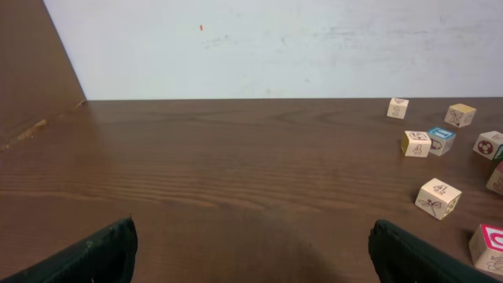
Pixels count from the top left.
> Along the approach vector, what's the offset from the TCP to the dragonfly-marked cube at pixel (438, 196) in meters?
I'd say 0.16 metres.
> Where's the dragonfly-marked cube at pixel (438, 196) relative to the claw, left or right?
The answer is right.
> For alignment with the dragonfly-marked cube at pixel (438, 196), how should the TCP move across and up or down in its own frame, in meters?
The gripper should go 0.21 metres right and 0.11 metres down.
